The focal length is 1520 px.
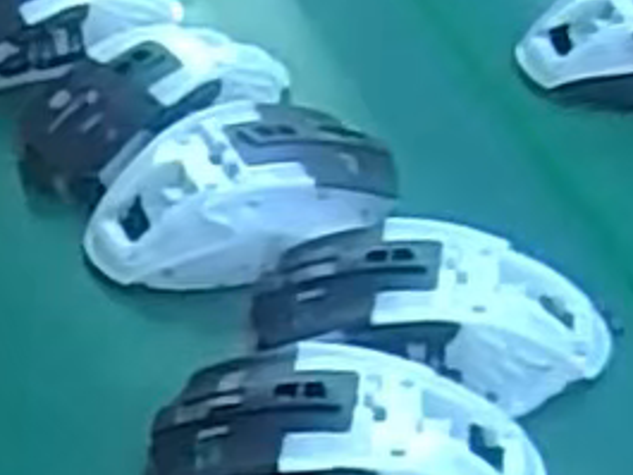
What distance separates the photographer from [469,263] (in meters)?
0.50

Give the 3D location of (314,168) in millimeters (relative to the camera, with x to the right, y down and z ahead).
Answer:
(-1, -25, 546)

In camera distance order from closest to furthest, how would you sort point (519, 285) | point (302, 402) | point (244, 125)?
point (302, 402) < point (519, 285) < point (244, 125)

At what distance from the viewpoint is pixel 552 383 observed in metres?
0.49

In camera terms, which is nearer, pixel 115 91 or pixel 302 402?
pixel 302 402

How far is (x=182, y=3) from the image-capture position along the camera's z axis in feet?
2.22

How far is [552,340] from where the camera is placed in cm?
49.7

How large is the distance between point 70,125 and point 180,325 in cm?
10.3

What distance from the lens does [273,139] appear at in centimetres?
55.3

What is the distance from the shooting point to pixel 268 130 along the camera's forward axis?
558mm

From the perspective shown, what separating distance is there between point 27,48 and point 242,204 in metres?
0.15

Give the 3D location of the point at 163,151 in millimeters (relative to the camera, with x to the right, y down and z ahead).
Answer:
(-56, -31, 550)

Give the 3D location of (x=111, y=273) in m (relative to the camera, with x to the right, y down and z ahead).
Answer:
(-0.073, 0.013, 0.538)

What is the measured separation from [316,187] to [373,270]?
0.172ft

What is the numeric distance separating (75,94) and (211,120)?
0.209ft

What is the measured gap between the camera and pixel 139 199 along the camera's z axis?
21.49 inches

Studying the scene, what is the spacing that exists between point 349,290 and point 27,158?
0.16 metres

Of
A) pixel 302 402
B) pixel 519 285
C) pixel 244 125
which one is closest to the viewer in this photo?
pixel 302 402

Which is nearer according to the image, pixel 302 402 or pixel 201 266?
pixel 302 402

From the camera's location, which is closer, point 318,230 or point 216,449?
point 216,449

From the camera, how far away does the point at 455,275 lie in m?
0.50

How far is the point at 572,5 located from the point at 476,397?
0.790 ft

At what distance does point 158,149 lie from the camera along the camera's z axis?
1.806ft
